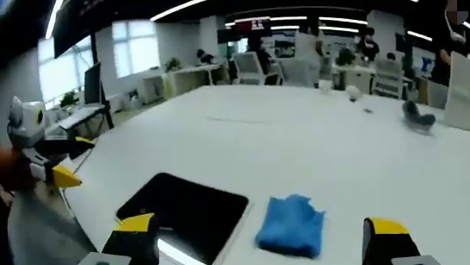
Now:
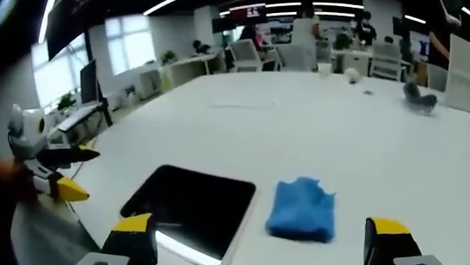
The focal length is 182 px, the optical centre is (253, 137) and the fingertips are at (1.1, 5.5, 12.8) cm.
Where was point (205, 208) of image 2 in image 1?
[198, 217]
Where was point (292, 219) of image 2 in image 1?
[281, 234]
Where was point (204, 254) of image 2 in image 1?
[195, 259]
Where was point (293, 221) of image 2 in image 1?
[283, 236]
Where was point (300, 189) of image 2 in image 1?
[291, 206]
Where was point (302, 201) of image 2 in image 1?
[292, 218]
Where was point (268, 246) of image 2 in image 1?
[256, 258]
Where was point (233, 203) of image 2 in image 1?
[225, 214]
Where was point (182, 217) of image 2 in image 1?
[176, 224]
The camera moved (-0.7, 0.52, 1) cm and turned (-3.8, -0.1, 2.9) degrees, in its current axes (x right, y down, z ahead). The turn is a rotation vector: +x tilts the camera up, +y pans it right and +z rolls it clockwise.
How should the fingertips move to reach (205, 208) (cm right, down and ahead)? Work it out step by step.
Same point in image 1: (198, 217)
Lens distortion: too large to triangulate
Estimated depth ≈ 26.7 cm
Right of the camera ≈ -7.6 cm
Down from the camera ≈ 11.3 cm
Offset = (right, down, depth) - fingertips = (-7.6, 11.3, 26.7) - (1.1, 5.5, 12.8) = (-8.7, 5.8, 13.9) cm
Between the fingers? no
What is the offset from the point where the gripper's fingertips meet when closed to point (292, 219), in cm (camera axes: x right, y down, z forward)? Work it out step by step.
Same point in image 1: (281, 234)
Lens distortion: too large to triangulate
Estimated depth ≈ 21.4 cm
Right of the camera ≈ 5.0 cm
Down from the camera ≈ 10.6 cm
Offset = (right, down, depth) - fingertips = (5.0, 10.6, 21.4) - (1.1, 5.5, 12.8) = (3.9, 5.1, 8.6) cm
Between the fingers? no
